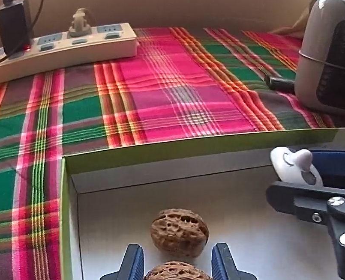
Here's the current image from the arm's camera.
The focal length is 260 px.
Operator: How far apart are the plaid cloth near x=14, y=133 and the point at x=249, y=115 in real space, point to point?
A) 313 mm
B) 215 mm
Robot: B
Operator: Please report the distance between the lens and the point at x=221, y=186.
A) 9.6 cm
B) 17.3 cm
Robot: B
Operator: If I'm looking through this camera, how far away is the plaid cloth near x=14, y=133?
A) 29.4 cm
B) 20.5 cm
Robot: B
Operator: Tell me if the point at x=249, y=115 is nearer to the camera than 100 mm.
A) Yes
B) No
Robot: B
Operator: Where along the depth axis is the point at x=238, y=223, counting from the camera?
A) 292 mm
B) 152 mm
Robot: B
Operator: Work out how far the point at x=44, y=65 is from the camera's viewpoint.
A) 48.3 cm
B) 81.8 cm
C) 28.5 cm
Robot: C
